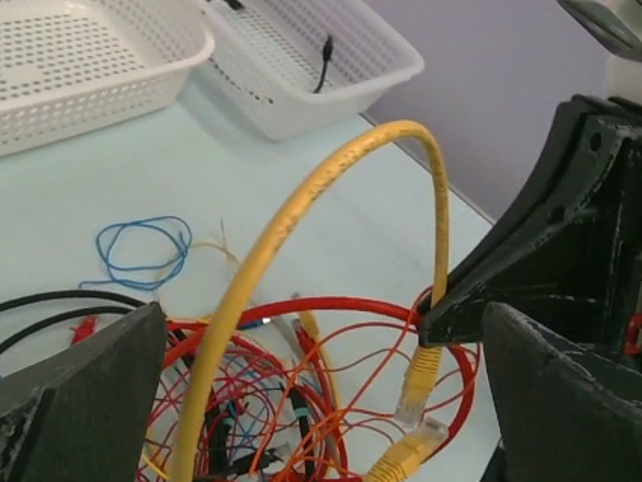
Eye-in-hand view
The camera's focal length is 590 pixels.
Q: Tell me if the spot at (109,441) is nearer to the camera than 6 centimetres. (Y/N)
A: N
Q: What depth would a depth sensor at the camera report for the spot at (130,169) (centimeters)? Reply in plain English.
A: The spot at (130,169) appears at a camera distance of 59.9 centimetres.
Q: What's the depth to the spot at (183,44) (centimeters)? Reply in plain English.
A: The picture puts the spot at (183,44) at a depth of 67.5 centimetres.
Q: Can you measure the spot at (573,266) to the spot at (234,94) (centimeters)? Reply in plain English.
A: Between the spot at (573,266) and the spot at (234,94), the distance is 53.6 centimetres.
